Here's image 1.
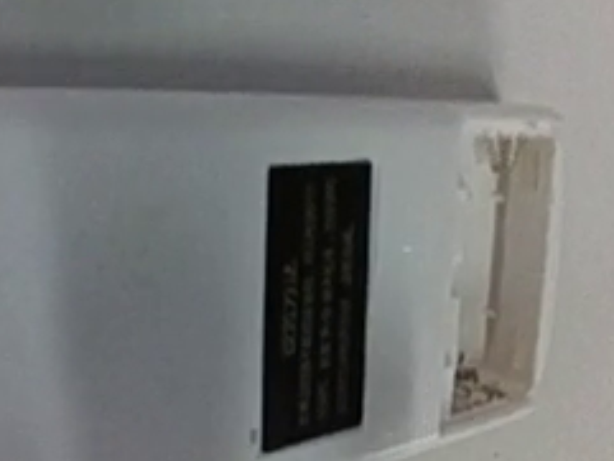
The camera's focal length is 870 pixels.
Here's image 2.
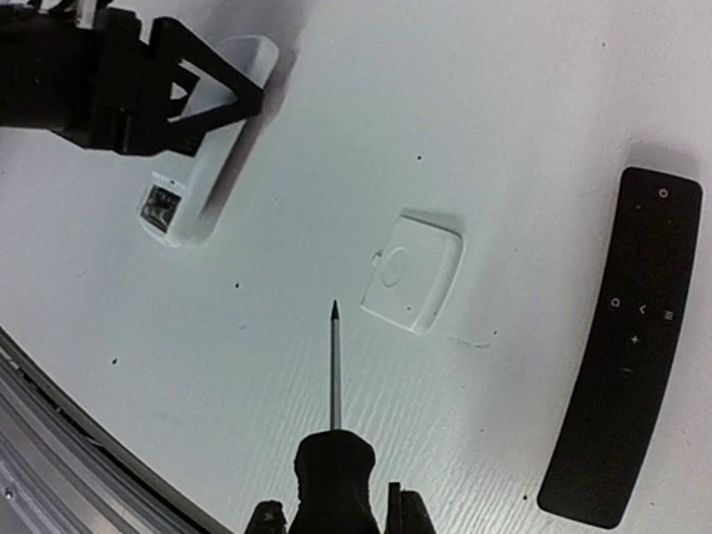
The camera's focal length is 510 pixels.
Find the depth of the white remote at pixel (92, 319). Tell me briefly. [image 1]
3.6 inches.
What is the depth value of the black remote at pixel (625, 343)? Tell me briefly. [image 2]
Around 7.1 inches.
